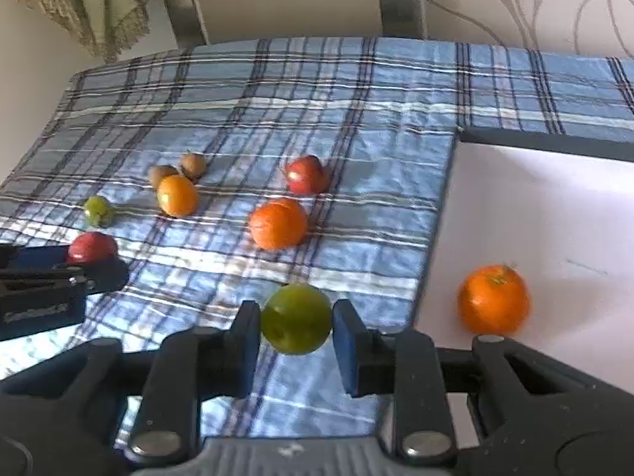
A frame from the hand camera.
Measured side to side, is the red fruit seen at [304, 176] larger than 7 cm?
no
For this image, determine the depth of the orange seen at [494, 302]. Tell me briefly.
Approximately 21.1 cm.
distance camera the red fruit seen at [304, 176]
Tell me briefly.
Close to 34.6 cm.
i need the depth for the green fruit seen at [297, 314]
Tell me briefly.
14.3 cm or so.
